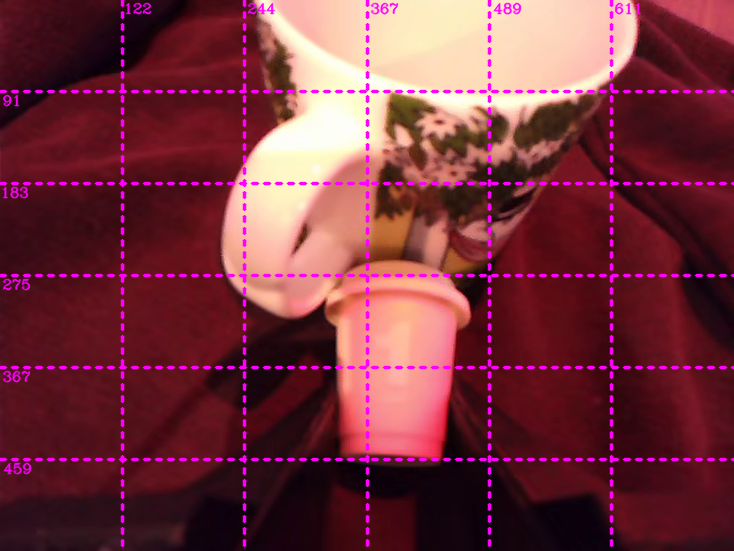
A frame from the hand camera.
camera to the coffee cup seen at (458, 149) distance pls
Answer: 9.8 cm
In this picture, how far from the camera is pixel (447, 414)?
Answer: 11.8 cm
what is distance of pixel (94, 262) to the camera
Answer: 14.6 cm
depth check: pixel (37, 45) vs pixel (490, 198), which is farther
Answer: pixel (37, 45)
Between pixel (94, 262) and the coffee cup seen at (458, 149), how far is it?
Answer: 10.7 cm
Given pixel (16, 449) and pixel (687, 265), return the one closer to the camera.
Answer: pixel (16, 449)
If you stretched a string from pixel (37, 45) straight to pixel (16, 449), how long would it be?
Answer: 12.3 cm
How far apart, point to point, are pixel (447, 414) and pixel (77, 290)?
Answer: 10.4 cm
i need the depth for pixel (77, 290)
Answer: 14.2 cm
